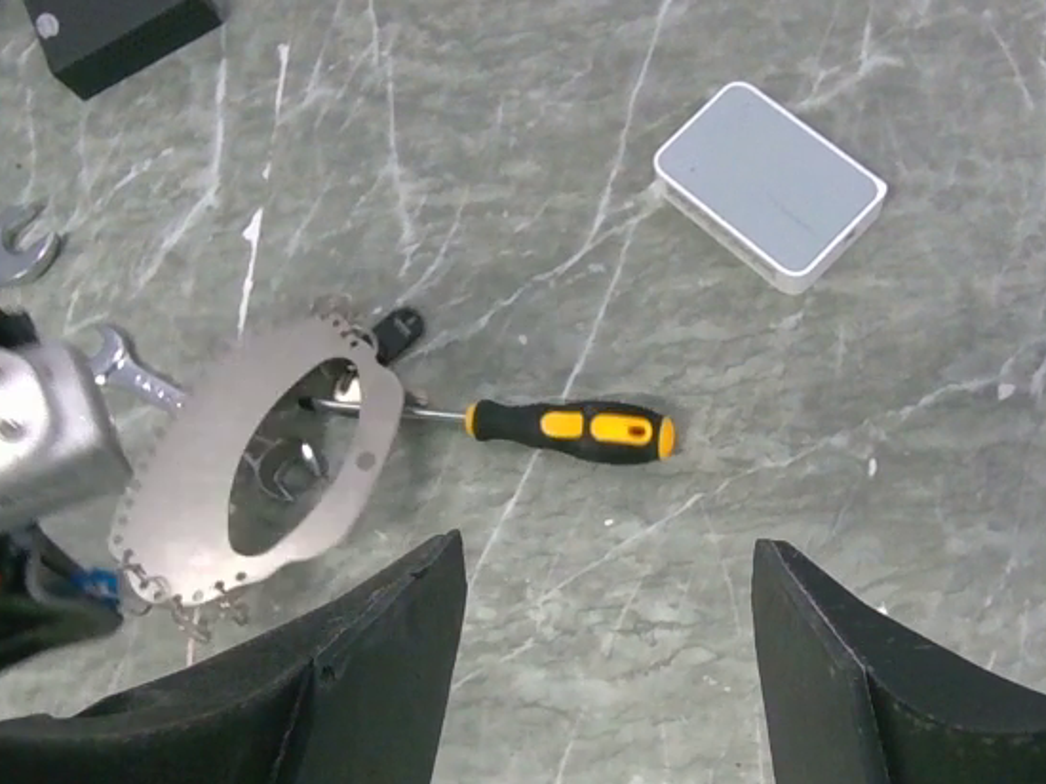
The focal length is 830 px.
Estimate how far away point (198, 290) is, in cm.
46.5
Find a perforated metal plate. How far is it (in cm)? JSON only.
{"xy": [185, 566], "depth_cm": 37.9}
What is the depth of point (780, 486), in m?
0.398
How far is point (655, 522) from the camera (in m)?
0.401
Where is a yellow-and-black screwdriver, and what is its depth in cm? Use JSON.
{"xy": [594, 429], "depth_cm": 39.0}
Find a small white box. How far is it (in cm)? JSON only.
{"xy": [763, 181], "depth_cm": 41.5}
